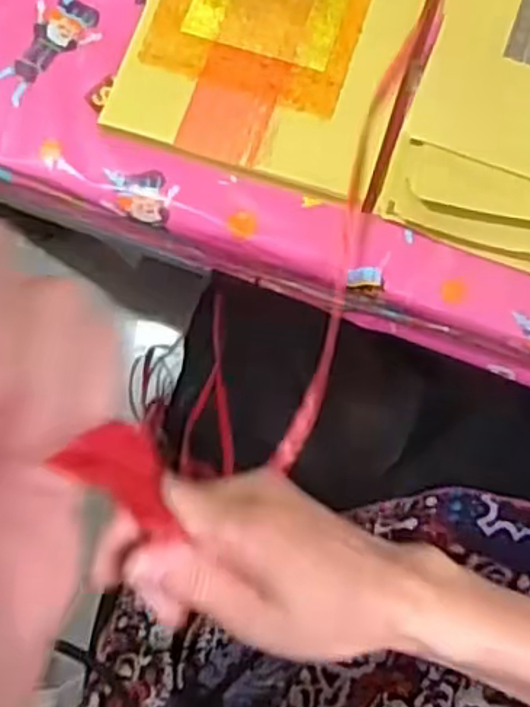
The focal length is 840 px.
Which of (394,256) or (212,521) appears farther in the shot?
(394,256)

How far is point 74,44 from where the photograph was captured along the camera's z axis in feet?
1.662

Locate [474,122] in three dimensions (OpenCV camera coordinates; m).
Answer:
(0.117, -0.129, 0.449)

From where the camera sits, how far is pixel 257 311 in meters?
0.877

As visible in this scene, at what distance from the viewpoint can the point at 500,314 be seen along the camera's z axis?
0.466m

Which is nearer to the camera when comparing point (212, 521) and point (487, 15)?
point (212, 521)

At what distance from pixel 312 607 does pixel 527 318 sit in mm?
198

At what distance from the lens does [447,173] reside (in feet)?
1.486

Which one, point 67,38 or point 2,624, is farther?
point 67,38

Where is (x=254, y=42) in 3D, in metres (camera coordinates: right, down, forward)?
(-0.007, -0.185, 0.483)

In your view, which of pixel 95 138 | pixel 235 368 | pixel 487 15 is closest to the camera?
pixel 487 15

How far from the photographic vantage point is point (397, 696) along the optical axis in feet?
1.642

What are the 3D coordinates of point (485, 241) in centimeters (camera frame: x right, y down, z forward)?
(12.2, -6.1, 45.3)

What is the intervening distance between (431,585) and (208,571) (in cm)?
10.1

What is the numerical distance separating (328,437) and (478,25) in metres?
0.761

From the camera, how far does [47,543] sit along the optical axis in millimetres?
228

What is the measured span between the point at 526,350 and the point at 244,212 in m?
0.179

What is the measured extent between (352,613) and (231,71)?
0.976ft

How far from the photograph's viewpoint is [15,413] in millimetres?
195

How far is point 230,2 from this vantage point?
0.487 metres

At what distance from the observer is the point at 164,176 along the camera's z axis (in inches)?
19.38

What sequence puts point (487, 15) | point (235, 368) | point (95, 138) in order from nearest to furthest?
point (487, 15) → point (95, 138) → point (235, 368)

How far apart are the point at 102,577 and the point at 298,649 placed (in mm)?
83
